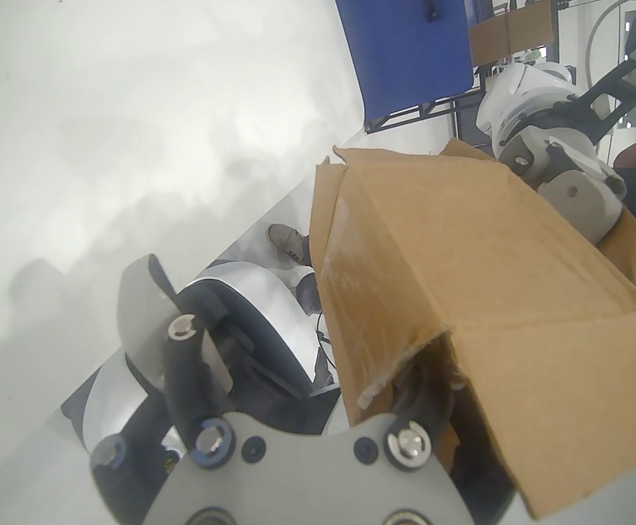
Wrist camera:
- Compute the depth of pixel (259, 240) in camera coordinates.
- 115.2 centimetres
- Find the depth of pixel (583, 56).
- 321.5 centimetres
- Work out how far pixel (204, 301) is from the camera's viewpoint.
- 64.9 centimetres
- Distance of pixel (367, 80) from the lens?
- 52.0 centimetres
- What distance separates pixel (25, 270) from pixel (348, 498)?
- 23.2 centimetres
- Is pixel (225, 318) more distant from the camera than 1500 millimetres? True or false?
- False
